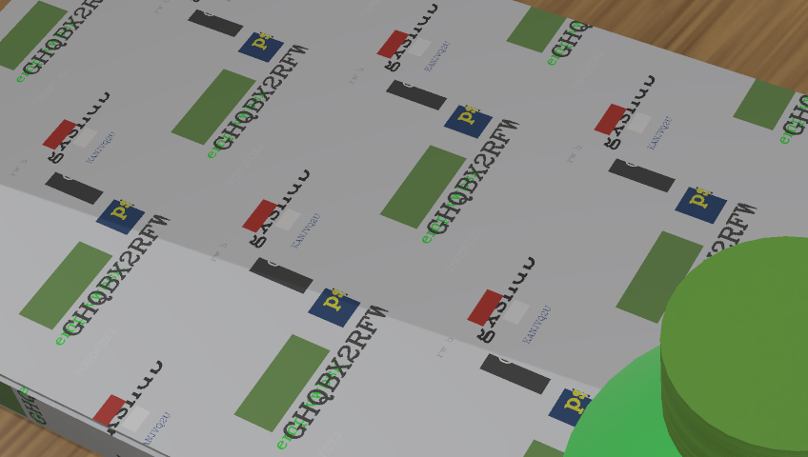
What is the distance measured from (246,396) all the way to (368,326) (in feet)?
0.091

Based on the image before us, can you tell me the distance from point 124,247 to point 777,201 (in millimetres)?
135

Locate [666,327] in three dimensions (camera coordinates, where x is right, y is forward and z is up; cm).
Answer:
(3.1, 20.6, -1.2)

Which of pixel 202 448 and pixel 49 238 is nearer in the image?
pixel 202 448

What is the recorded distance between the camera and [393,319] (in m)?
0.348

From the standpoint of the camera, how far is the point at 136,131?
38.9 cm

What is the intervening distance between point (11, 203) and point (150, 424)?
0.069 metres

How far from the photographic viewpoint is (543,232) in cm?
35.7

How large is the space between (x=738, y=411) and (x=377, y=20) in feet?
0.716

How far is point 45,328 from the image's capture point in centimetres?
35.8

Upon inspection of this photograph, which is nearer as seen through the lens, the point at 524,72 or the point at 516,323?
the point at 516,323

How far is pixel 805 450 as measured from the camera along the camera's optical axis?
0.636 ft

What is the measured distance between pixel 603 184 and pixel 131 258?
3.91 inches

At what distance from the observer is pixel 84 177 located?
38.2 cm

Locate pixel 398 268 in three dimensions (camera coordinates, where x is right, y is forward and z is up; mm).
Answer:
(-1, 356, -8)

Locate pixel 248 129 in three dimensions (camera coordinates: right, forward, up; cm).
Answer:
(-3.4, 38.5, 2.2)

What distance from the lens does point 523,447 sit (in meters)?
0.327

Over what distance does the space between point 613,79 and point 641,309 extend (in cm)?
6.1

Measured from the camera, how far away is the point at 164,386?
34.5cm

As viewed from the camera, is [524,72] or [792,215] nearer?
[792,215]

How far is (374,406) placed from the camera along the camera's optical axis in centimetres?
33.6
